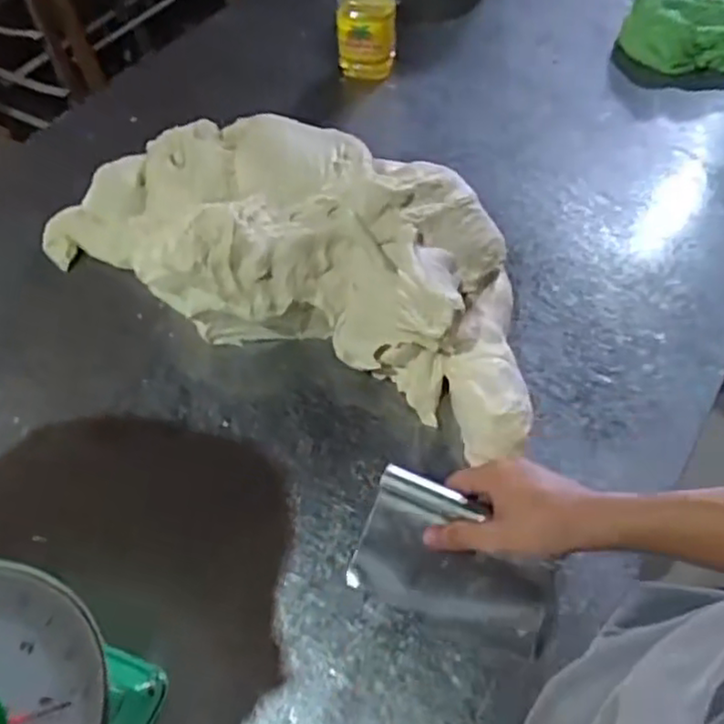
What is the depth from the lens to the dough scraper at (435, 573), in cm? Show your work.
Edge pixels: (363, 527), (554, 604)
Actual span across the view ≈ 16.0 cm
Apparent span = √((554 - 363)² + (604 - 527)²) = 206 px
Focal length ≈ 670 px
Distance = focal length · actual span / apparent span = 670 · 16.0 / 206 = 52.0 cm
